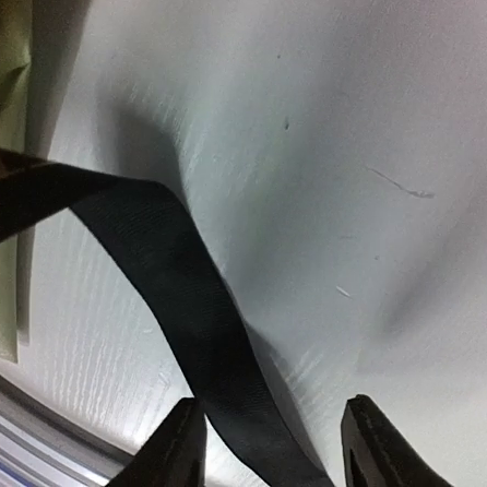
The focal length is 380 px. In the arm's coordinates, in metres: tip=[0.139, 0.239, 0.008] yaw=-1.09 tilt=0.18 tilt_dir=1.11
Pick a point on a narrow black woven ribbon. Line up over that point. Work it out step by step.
Narrow black woven ribbon: at (182, 284)
Spot straight below the gripper: (285, 376)
Gap right in the picture ≈ -0.028 m
Gap up in the picture ≈ 0.033 m
Picture right, in the arm's axes = (cos(yaw), sin(yaw)) = (cos(-1.09), sin(-1.09)) = (0.462, -0.887)
Picture up, in the arm's axes = (-sin(yaw), cos(yaw)) = (0.887, 0.462)
Move = gap right × picture right + gap up × picture up = -0.028 × (0.462, -0.887) + 0.033 × (0.887, 0.462) = (0.016, 0.040) m
Goal = tip + move = (0.139, 0.239) + (0.016, 0.040) = (0.155, 0.279) m
Length of the move = √(0.016² + 0.040²) = 0.043 m
Lined up to begin with (within 0.02 m)? 0.043 ≥ 0.02, so no
